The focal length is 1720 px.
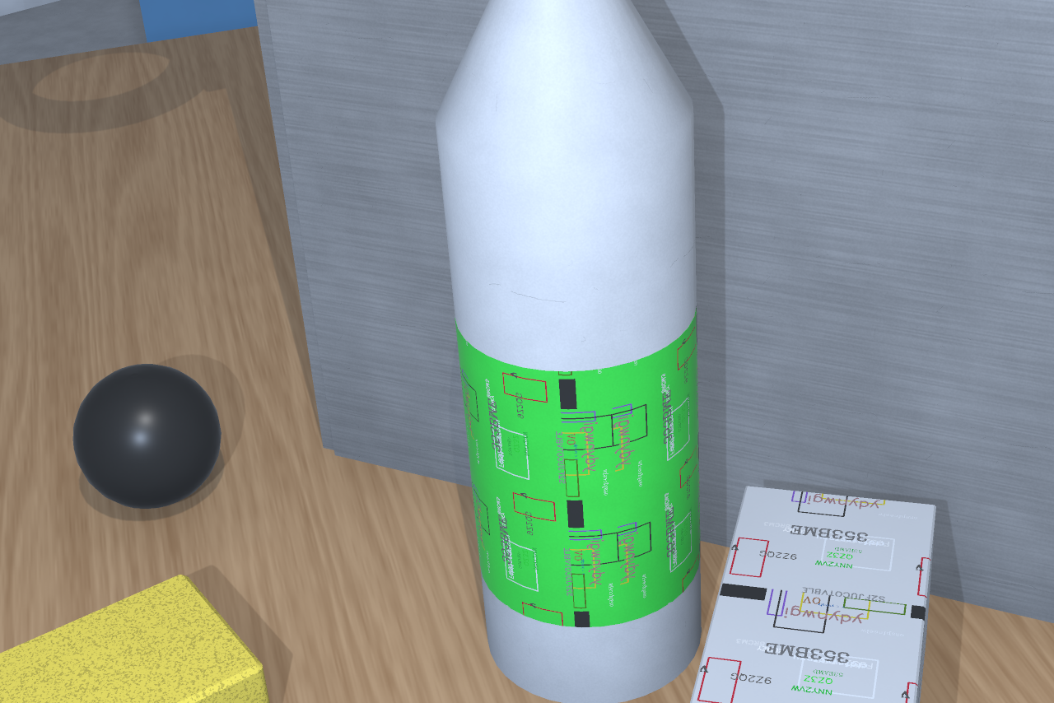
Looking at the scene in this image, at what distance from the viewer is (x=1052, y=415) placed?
0.647m

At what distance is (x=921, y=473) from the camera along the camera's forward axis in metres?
0.686

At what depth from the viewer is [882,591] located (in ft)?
2.019

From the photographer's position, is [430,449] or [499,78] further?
[430,449]

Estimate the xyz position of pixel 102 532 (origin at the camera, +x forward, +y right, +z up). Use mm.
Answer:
(789, -195, -83)

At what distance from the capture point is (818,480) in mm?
710

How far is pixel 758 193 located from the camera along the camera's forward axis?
0.653 metres

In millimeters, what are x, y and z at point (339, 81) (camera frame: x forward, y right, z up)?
(713, -78, 112)

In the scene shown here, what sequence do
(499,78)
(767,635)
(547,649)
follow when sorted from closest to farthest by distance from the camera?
(499,78), (767,635), (547,649)

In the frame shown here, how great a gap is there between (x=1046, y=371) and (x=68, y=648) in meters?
0.386

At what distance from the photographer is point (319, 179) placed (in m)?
0.745

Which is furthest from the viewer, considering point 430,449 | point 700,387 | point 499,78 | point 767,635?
point 430,449

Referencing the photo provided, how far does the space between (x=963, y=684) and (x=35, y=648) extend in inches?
14.16

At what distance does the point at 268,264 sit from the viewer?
0.998 m

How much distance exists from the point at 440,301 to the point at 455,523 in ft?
0.338

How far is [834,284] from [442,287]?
17.7cm

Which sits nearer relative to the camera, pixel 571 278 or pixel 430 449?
pixel 571 278

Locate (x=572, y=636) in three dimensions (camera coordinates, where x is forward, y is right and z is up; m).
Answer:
(0.655, 0.017, -0.109)

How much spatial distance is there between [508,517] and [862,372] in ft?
0.501

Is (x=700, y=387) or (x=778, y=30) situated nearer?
(x=778, y=30)

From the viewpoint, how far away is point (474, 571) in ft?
2.451

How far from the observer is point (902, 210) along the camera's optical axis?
630mm

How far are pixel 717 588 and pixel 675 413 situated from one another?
13.6 centimetres
